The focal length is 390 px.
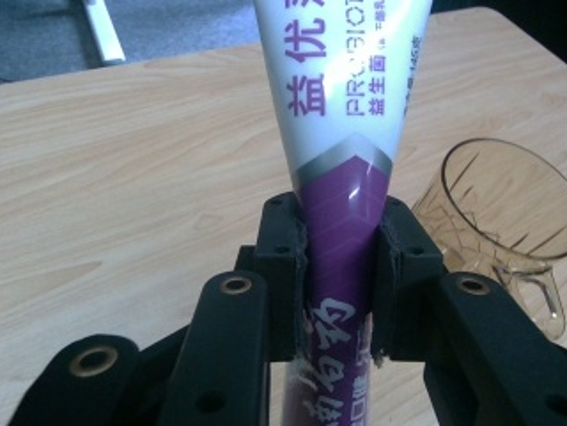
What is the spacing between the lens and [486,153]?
22.1 cm

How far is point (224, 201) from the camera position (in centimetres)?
28.9

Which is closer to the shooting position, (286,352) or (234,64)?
(286,352)

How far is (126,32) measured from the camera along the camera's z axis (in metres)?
1.33

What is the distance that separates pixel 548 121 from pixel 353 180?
424 millimetres

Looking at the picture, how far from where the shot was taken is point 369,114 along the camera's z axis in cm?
7.6

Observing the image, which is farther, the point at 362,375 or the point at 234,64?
the point at 234,64

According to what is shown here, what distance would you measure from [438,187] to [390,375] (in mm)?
119

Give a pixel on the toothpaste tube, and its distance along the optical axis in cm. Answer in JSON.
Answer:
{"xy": [346, 169], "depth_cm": 7.9}

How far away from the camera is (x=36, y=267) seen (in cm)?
24.4

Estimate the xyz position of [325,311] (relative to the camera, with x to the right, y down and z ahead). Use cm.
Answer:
(1.0, 2.3, 8.9)

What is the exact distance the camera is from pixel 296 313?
82mm

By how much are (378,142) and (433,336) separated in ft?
0.13

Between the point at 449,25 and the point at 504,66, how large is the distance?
9.0 centimetres

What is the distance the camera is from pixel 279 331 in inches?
3.21

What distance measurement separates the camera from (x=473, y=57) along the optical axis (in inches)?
17.63

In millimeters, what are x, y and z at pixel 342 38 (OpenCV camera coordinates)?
(11, -33, 72)

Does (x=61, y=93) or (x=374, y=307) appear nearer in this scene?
(x=374, y=307)
